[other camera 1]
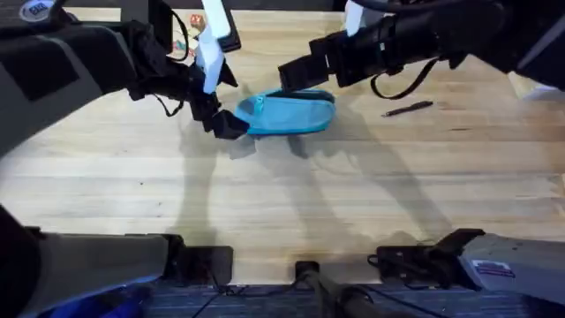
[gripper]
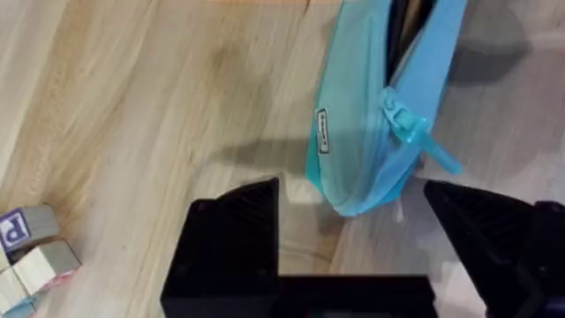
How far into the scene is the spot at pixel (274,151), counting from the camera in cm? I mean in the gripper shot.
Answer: 27.9 cm
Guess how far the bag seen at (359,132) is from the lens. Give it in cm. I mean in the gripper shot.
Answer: 19.4 cm
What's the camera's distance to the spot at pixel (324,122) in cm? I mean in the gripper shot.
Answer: 23.1 cm
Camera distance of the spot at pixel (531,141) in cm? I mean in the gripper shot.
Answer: 25.4 cm
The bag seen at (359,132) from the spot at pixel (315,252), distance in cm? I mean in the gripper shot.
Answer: 12.1 cm
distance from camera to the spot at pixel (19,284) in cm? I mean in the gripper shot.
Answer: 26.8 cm
